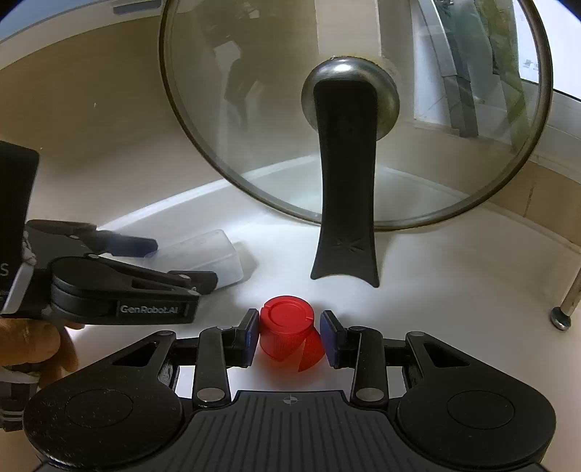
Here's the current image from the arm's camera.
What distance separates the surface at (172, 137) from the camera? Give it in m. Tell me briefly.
0.246m, roughly.
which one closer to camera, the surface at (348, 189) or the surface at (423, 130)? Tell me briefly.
the surface at (348, 189)
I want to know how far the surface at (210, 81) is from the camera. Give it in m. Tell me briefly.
It's roughly 0.233m from the lens.
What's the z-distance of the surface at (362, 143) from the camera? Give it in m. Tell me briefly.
That's 0.149m.
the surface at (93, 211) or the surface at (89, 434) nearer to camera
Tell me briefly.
The surface at (89, 434) is closer.
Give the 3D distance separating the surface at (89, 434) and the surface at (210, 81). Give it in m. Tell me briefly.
~0.293m
